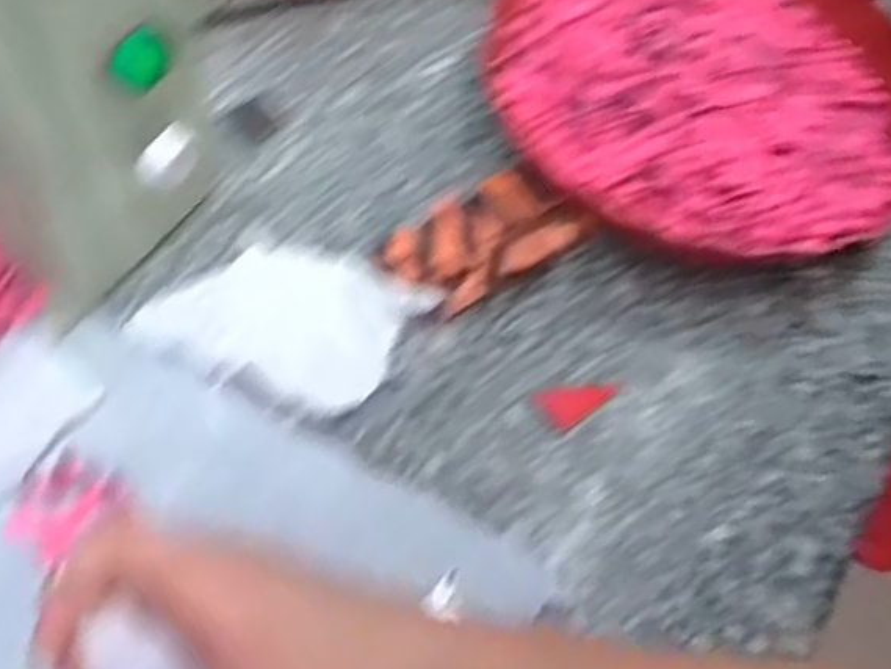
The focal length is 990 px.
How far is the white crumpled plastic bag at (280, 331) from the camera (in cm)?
50.0
